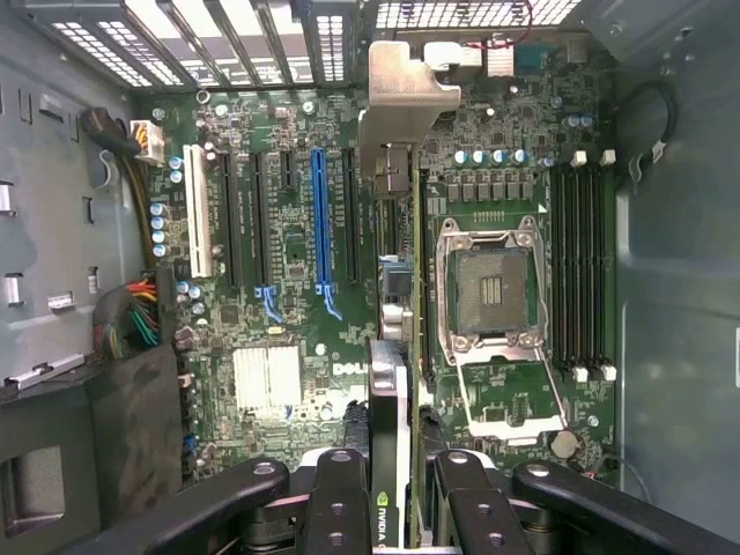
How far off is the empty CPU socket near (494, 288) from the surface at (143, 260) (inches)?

9.5in.

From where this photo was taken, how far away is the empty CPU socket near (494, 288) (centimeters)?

31.7cm.

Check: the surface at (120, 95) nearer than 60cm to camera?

Yes.

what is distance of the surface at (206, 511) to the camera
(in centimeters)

8.2cm.

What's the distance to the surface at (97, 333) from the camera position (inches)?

9.5in.

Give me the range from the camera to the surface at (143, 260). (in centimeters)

30.8cm.

